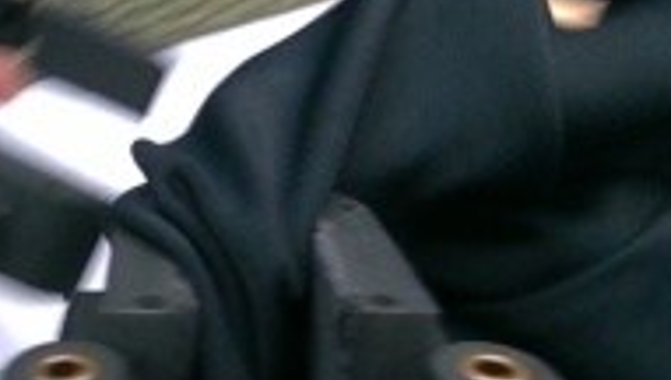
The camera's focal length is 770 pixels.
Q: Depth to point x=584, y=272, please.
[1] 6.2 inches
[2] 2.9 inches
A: 1
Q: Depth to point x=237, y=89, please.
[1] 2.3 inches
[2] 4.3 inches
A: 2
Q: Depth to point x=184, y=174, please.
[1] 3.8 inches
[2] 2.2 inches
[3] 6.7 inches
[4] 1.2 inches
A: 1
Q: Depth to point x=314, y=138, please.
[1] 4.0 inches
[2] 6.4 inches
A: 1
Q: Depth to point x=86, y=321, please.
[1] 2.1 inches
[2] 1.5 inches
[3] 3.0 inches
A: 3
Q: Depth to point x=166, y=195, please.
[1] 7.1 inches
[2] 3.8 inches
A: 2
